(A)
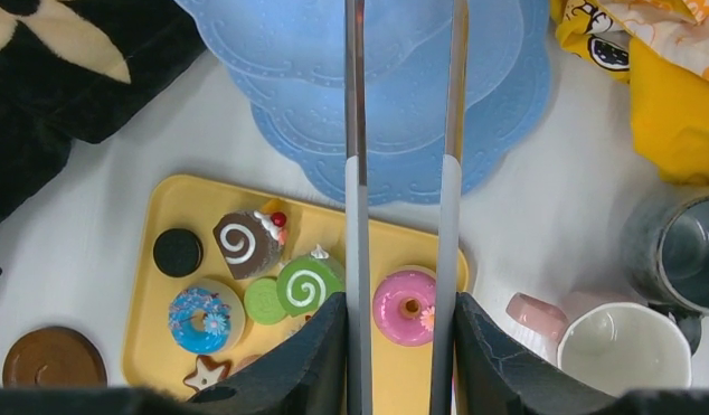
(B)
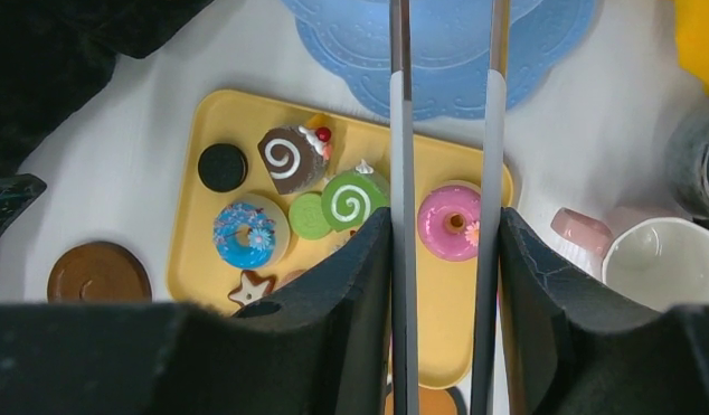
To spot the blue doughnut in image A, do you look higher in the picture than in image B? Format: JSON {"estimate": "no"}
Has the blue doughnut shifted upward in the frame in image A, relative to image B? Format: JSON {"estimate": "no"}
